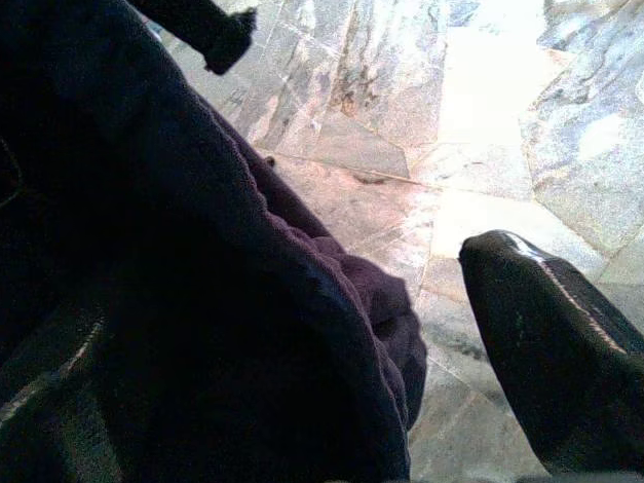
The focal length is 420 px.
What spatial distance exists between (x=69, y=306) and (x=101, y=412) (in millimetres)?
18

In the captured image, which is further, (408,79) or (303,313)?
(408,79)

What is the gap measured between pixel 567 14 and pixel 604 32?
0.11 meters

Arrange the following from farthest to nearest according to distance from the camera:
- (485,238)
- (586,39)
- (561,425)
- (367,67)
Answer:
1. (367,67)
2. (586,39)
3. (485,238)
4. (561,425)

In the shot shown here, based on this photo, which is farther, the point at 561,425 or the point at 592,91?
the point at 592,91

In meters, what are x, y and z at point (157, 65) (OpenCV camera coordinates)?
(-0.029, -0.031, 0.072)

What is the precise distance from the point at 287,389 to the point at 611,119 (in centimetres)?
95.0

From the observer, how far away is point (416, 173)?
3.008ft

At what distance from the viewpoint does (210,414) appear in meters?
0.09

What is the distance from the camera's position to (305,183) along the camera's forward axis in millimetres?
1035

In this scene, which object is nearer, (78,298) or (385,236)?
(78,298)

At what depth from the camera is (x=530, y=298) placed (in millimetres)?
72

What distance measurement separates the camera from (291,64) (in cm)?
131.9

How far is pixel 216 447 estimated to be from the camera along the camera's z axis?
8.4 cm

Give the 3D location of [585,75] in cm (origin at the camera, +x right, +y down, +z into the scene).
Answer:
(55.5, -34.9, 87.2)

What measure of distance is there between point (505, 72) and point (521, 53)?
0.06 m

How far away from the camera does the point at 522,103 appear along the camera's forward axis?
899 millimetres

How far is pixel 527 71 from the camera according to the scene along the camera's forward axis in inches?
36.91

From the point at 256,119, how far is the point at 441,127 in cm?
56.4

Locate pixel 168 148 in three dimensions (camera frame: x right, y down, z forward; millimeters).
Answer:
(-28, -17, 77)

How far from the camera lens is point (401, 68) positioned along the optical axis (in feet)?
3.64

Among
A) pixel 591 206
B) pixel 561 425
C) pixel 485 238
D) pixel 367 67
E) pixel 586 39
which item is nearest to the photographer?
pixel 561 425

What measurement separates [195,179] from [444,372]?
717mm
